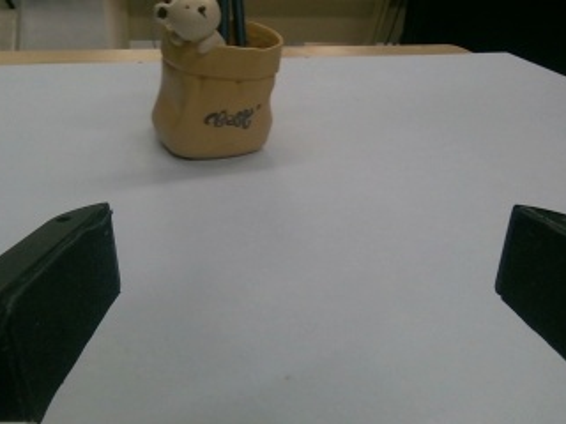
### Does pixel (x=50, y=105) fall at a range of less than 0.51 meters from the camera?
Yes.

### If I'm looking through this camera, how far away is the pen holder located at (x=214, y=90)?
The camera is 0.231 meters from the pen holder located at (x=214, y=90).

